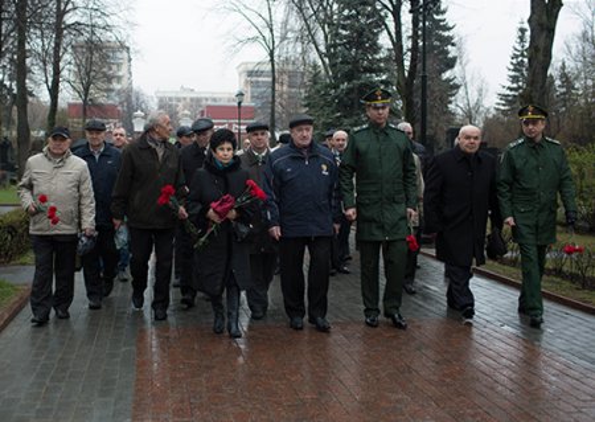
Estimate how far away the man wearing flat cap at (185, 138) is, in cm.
1024.2
